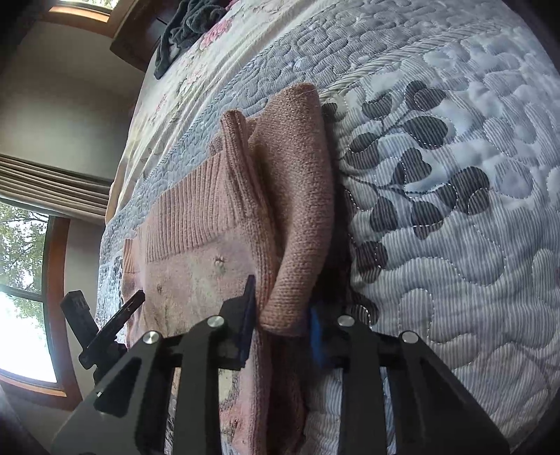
Along the camera's viewing axis, pixel (425, 76) is 7.9 centimetres out.
Of pixel (344, 72) and pixel (217, 323), the one farther from the camera is pixel (344, 72).
As the crow flies, pixel (344, 72) to pixel (126, 139) is 188.3 centimetres.
The distance from the camera to pixel (323, 219) comes out to 9.8 centimetres.
Comparing pixel (379, 135) with pixel (126, 139), the object at greater depth is pixel (126, 139).
Pixel (98, 261) has a depth from the camera of 108.2 centimetres.
The straight-line distance between pixel (217, 323) and pixel (425, 76) is 16.6 centimetres.
The straight-line distance between pixel (98, 261) and pixel (323, 219) is 163.9 centimetres.
